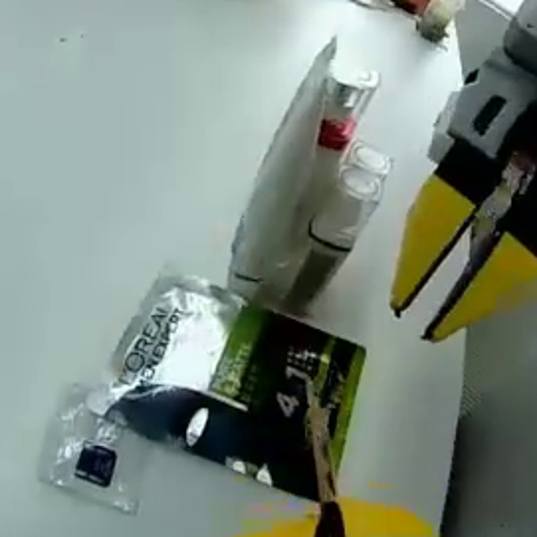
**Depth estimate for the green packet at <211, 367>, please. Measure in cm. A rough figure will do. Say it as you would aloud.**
twenty-six centimetres

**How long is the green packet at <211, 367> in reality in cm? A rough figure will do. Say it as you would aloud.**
sixteen centimetres

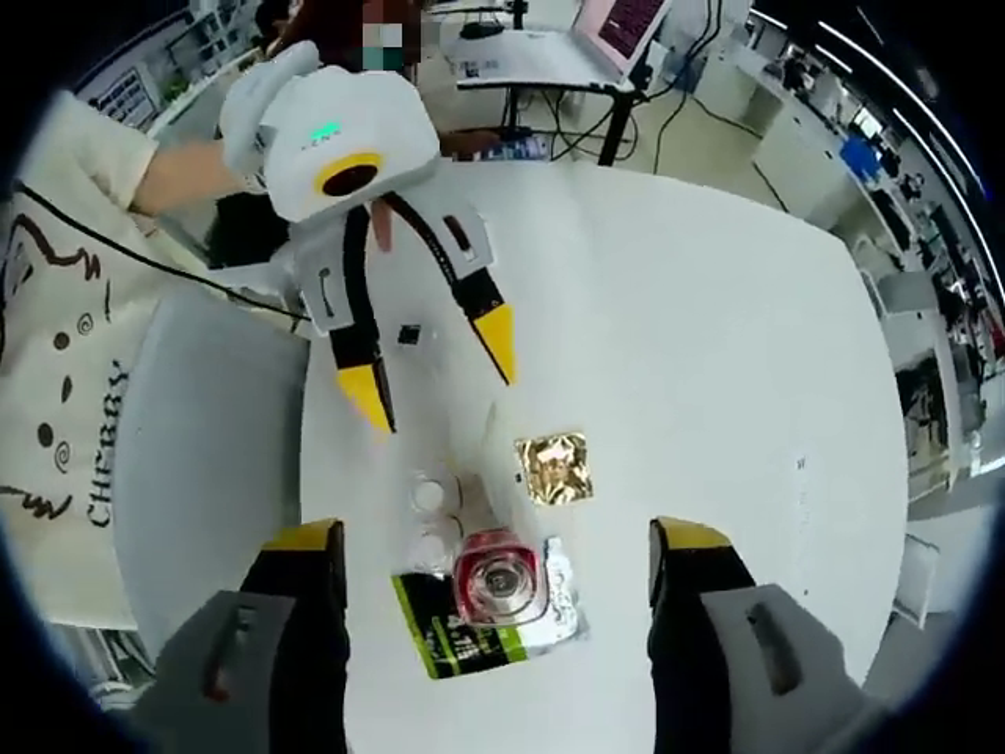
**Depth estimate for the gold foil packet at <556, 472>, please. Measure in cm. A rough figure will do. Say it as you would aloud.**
twenty-nine centimetres

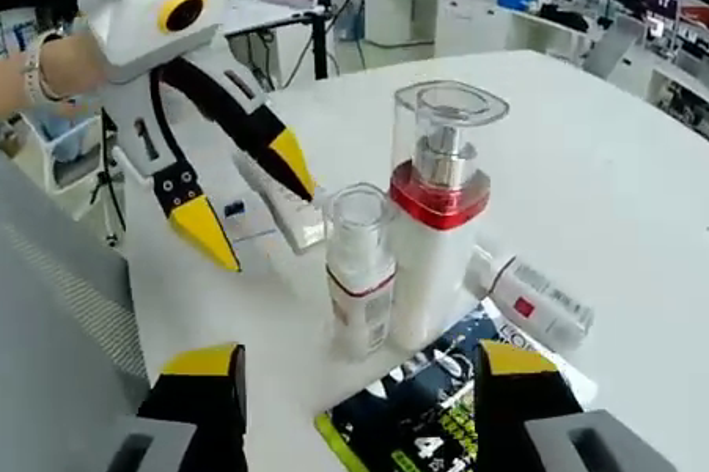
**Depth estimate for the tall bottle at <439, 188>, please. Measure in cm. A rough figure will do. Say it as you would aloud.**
thirteen centimetres

